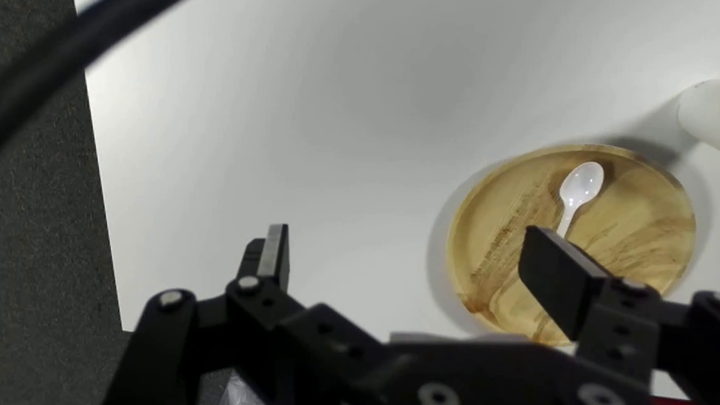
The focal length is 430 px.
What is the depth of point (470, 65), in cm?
43.9
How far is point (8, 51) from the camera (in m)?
1.358
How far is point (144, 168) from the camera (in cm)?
52.9
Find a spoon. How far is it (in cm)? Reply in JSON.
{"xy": [582, 182], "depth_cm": 46.6}
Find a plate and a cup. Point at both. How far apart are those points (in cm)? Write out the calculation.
Plate: pixel (630, 232), depth ≈ 48.1 cm
Cup: pixel (706, 113), depth ≈ 40.4 cm
Difference in the image plane ≈ 12.1 cm
Depth difference = 48.1 − 40.4 = 7.7 cm
Straight-line distance = √(difference in the image plane² + depth difference²) = √(12.1² + 7.7²) = 14.3 cm
